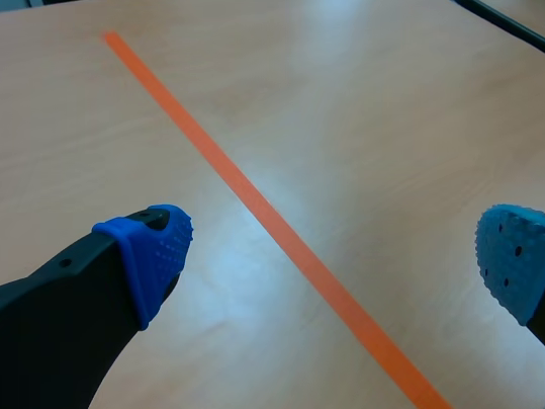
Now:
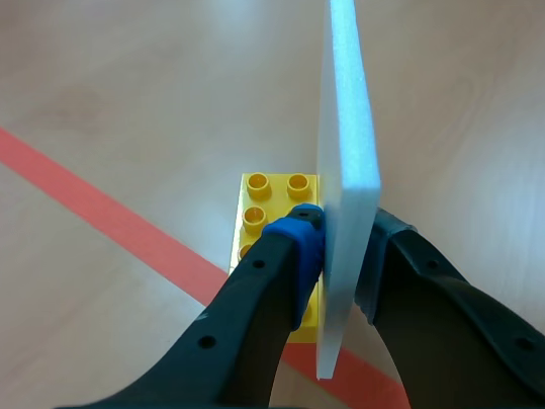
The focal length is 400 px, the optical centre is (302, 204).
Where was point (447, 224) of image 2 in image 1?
[430, 253]
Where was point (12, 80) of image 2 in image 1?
[187, 69]
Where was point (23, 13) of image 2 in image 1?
[198, 20]
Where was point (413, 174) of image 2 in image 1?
[420, 218]
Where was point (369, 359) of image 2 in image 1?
[361, 305]
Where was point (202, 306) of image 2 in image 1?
[281, 250]
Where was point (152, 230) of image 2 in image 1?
[259, 197]
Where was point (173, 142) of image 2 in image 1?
[281, 147]
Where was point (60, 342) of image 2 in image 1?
[199, 239]
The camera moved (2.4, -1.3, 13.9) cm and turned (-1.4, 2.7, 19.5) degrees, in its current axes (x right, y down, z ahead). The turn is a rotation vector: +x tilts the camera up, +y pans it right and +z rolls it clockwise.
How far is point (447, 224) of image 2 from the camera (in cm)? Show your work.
Same point in image 1: (430, 253)
Lens distortion: small
Corrected for the turn = (430, 253) rotated by (1.4, -2.7, -19.5) degrees = (417, 201)
Disparity in x = 417 - 447 = -30 px
Pixels from centre = 417 - 302 = 115 px
Depth = (focal length * move right - pixels from centre * move ahead) / disparity = (400 * 2.4 - 115 * 13.9) / (-30) = (960 - 1598.5) / (-30) = -638.5 / (-30) = 21.3 cm
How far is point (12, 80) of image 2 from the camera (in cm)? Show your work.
Same point in image 1: (187, 69)
Lens distortion: small
Corrected for the turn = (187, 69) rotated by (1.4, -2.7, -19.5) degrees = (124, 106)
Disparity in x = 124 - 12 = 112 px
Pixels from centre = 124 - 302 = -178 px
Depth = (focal length * move right - pixels from centre * move ahead) / disparity = (400 * 2.4 - (-178) * 13.9) / 112 = (960 - (-2474.2)) / 112 = 3434.2 / 112 = 30.7 cm
